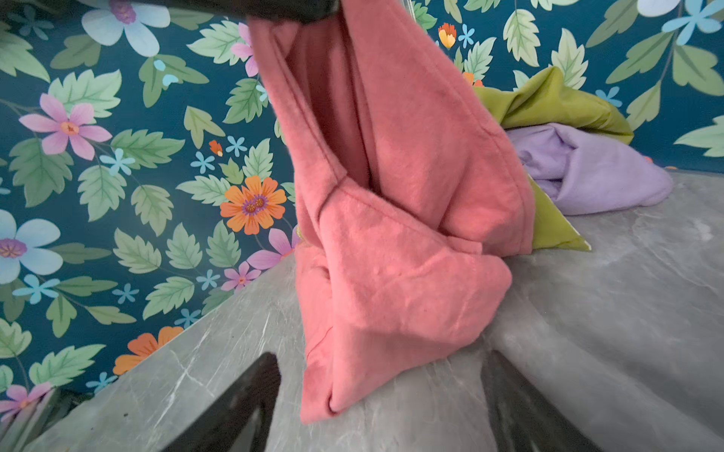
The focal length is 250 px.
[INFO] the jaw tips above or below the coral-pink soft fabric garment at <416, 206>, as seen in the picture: below
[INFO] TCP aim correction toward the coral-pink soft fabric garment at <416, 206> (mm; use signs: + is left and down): (-20, -35)
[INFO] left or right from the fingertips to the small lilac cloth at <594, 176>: right
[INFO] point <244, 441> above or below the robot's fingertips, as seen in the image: below
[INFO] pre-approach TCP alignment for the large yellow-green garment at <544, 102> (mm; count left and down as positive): (-156, -71)
